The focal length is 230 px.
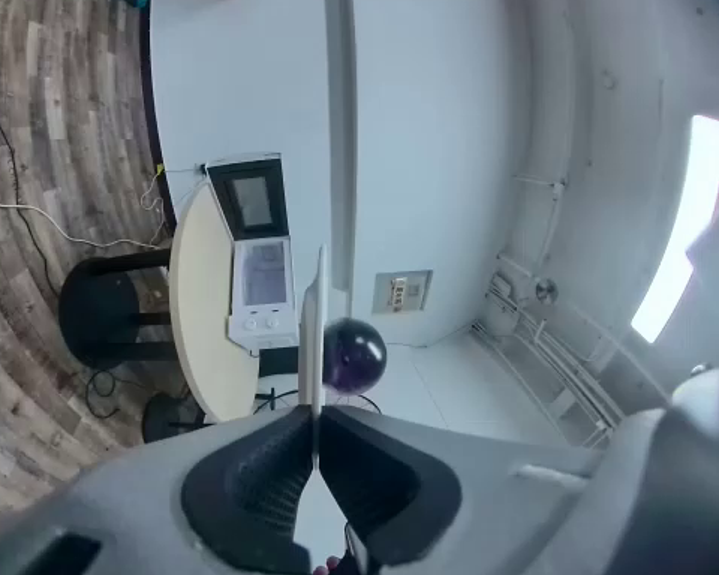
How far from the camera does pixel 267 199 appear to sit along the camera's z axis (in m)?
0.728

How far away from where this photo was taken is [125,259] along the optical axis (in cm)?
67.9

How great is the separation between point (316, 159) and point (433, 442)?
1737mm

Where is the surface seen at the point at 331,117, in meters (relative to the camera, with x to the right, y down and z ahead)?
(-0.146, -1.172, 1.349)

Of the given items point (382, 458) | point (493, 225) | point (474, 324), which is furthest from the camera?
point (474, 324)

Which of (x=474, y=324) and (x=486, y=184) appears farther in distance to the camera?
(x=474, y=324)

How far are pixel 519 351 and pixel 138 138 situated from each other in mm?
3784

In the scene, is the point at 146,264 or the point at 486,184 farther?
the point at 486,184

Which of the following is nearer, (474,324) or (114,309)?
(114,309)

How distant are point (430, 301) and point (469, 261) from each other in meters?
0.548

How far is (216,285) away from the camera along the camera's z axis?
25.49 inches

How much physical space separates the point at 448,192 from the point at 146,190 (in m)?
2.236

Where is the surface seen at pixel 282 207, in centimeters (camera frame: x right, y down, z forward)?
(-27.2, -29.6, 76.5)

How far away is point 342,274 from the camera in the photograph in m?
2.036

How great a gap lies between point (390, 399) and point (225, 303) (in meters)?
1.770

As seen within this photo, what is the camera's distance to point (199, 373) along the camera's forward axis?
1.494 feet

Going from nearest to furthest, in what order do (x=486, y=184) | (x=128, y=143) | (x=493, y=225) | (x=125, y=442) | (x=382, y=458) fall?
1. (x=382, y=458)
2. (x=125, y=442)
3. (x=128, y=143)
4. (x=486, y=184)
5. (x=493, y=225)

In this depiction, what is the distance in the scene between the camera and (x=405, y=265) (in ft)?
6.521

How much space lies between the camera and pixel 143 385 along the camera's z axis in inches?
35.85

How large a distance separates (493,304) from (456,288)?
0.571 m

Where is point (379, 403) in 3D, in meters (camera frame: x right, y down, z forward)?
(0.210, 1.047, 1.926)

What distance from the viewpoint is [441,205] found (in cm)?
177.1

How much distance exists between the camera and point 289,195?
1.556 metres
